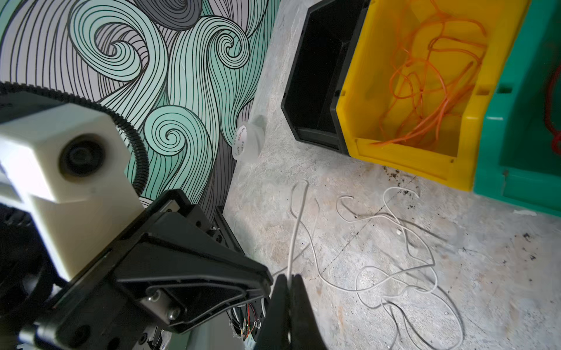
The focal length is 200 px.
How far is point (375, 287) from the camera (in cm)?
22.8
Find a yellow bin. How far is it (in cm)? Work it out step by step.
Pixel: (445, 163)
Edge pixels: (354, 51), (492, 94)
Size in the image = sqrt((492 - 354)^2 + (94 - 51)^2) = 145 px
Physical size: about 12.4 cm
Depth = focal length * physical size / size in the image = 200 * 12.4 / 145 = 17.1 cm
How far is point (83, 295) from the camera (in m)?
0.094
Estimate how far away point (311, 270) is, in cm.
30.8
